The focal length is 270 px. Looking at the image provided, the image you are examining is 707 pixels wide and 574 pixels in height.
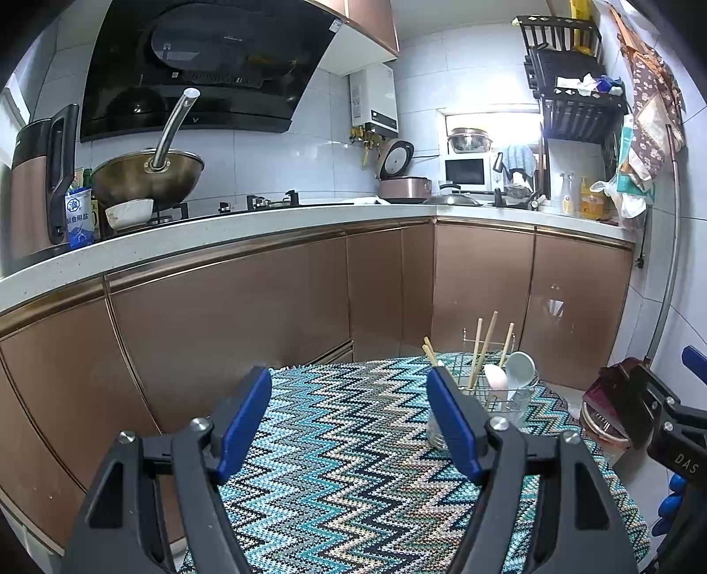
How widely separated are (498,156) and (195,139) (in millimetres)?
1349

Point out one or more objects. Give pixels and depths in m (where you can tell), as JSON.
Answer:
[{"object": "wire utensil basket", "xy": [499, 393]}, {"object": "zigzag-patterned cloth", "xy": [354, 464], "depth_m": 0.334}]

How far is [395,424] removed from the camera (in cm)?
40.6

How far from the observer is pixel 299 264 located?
1.947 ft

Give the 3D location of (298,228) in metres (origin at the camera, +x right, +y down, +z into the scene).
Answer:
(-0.111, -0.150, 0.571)

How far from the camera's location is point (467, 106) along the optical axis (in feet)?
4.20

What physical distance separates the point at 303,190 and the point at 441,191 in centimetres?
66.9

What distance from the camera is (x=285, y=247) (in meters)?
0.56

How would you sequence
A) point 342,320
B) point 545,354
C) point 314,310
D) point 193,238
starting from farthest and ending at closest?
1. point 545,354
2. point 342,320
3. point 314,310
4. point 193,238

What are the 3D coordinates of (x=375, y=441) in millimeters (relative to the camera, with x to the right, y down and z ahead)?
(39, 222, 375)

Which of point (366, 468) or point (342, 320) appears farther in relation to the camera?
point (342, 320)

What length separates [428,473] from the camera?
1.002ft

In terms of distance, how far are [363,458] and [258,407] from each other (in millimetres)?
315

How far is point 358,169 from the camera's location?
1.50 metres

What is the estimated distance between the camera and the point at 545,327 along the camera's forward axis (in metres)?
0.91

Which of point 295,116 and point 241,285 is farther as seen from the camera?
point 295,116

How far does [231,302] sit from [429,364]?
42.6cm

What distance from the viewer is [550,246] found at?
2.695 ft
